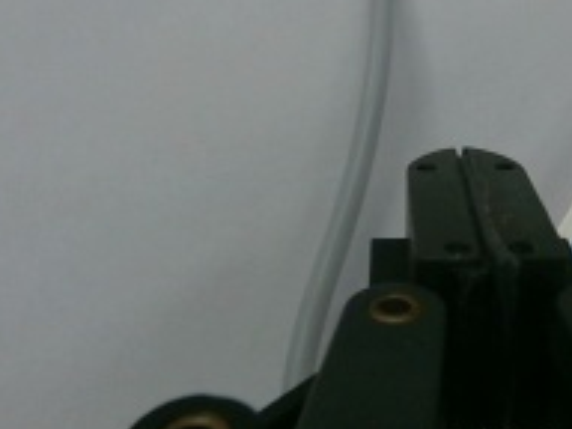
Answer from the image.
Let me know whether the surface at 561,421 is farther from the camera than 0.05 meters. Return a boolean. True
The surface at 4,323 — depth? 0.206 meters
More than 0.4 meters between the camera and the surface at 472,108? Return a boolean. False
